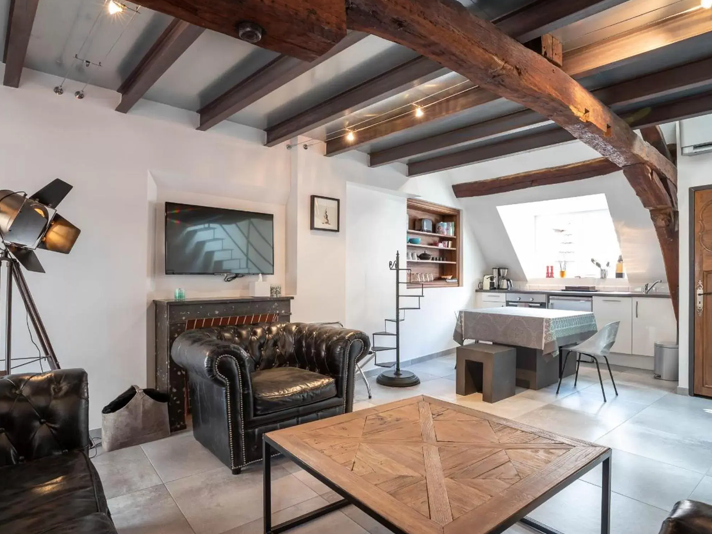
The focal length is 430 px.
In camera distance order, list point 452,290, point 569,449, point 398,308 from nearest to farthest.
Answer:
point 569,449, point 398,308, point 452,290

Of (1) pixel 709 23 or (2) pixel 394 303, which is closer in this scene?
(1) pixel 709 23

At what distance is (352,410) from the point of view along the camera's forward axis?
3.31 meters

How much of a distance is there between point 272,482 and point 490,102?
297 cm

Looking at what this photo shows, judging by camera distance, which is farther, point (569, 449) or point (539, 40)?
point (539, 40)

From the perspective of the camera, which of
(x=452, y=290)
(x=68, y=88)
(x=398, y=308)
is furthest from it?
(x=452, y=290)

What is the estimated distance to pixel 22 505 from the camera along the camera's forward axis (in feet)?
4.56

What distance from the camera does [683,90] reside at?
3184mm

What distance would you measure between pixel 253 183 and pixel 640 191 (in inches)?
142

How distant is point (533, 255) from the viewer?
7.02 meters

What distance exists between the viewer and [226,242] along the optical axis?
3.81 metres

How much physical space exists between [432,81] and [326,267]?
2.12 metres

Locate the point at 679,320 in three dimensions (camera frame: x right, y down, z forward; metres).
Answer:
(3.32, 0.55, 4.41)

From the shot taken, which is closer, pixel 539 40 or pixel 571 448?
pixel 571 448

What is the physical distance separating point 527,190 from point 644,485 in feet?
13.4

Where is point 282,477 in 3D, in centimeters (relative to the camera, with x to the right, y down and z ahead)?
(-44, 126, 255)

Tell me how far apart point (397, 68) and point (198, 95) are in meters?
1.56

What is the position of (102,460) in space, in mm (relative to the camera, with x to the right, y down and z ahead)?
(-1613, 1235, 2728)

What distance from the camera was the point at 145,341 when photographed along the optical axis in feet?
11.1

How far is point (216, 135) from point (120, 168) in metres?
0.86

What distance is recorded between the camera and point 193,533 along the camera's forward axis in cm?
198

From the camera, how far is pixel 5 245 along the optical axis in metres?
2.51

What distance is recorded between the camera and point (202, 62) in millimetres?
2829
